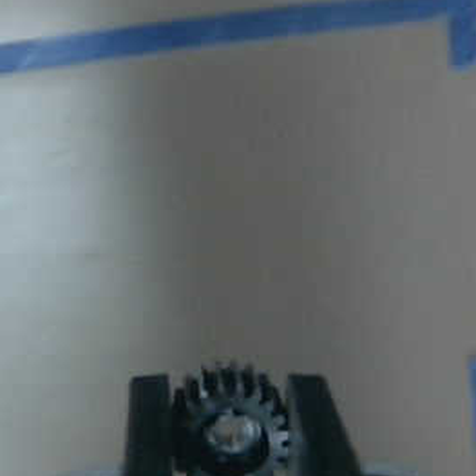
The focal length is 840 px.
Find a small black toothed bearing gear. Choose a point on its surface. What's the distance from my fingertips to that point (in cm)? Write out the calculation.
Where the fingertips would meet: pixel (227, 427), depth: about 16.0 cm
Small black toothed bearing gear: pixel (232, 438), depth: about 13.7 cm
Forward = object depth - fingertip depth = 13.7 - 16.0 = -2.3 cm
Right of the fingertips: about -0.1 cm
Down from the fingertips: about -0.7 cm
Straight-line distance = sqrt(forward^2 + right^2 + down^2) = sqrt((-2.3)^2 + (-0.1)^2 + (-0.7)^2) = 2.4 cm
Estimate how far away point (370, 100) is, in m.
0.273
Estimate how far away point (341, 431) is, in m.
0.129
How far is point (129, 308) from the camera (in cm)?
29.9
